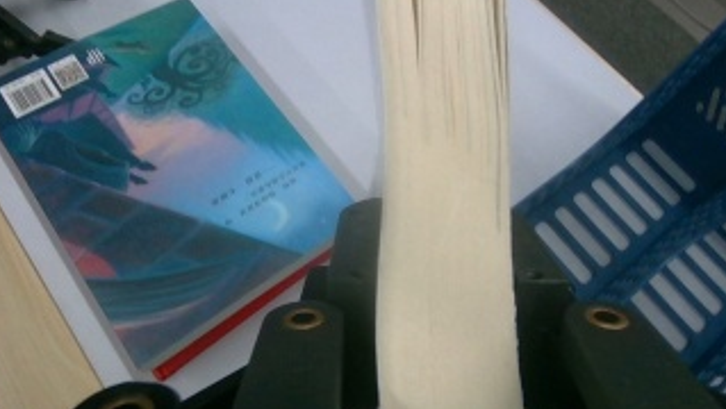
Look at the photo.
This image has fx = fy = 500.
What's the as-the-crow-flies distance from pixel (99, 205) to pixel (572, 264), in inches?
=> They're about 13.6in apart.
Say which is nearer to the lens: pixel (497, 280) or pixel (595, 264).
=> The closer one is pixel (497, 280).
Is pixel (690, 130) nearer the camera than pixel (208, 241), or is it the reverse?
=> Pixel (208, 241) is nearer the lens.
